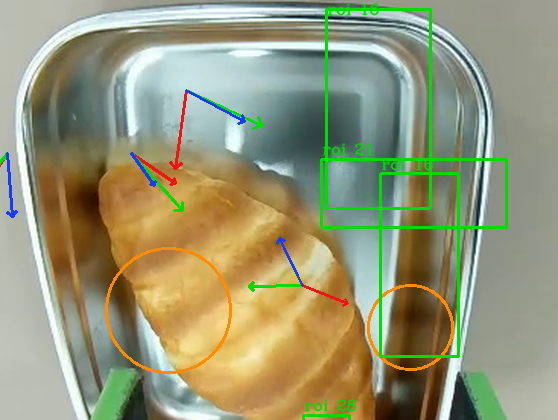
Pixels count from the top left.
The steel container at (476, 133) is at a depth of 13 centimetres.
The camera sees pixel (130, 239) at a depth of 18 centimetres.
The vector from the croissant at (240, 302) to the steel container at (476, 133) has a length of 9 centimetres.
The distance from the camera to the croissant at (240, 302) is 18 centimetres.
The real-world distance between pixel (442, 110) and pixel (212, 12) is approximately 8 centimetres.
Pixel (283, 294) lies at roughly 18 centimetres from the camera.
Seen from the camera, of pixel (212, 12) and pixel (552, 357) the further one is pixel (552, 357).
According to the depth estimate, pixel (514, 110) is 19 centimetres from the camera.
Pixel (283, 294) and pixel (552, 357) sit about 14 centimetres from each other.
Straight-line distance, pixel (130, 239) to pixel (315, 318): 7 centimetres.
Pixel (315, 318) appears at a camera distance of 18 centimetres.
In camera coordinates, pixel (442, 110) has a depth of 16 centimetres.
